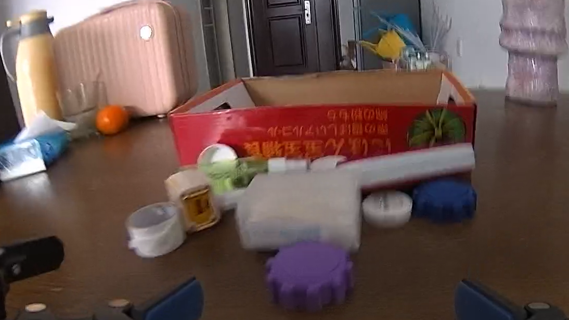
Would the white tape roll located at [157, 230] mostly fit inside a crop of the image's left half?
yes

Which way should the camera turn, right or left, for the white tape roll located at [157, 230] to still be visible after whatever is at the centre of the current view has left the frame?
left

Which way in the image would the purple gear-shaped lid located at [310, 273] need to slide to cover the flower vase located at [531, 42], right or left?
right

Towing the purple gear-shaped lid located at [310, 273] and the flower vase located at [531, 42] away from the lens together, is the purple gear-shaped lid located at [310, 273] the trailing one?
yes

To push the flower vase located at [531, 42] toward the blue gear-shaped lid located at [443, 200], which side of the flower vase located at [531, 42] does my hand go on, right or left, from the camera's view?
right

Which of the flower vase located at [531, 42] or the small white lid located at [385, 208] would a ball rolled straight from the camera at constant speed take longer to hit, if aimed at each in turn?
the flower vase

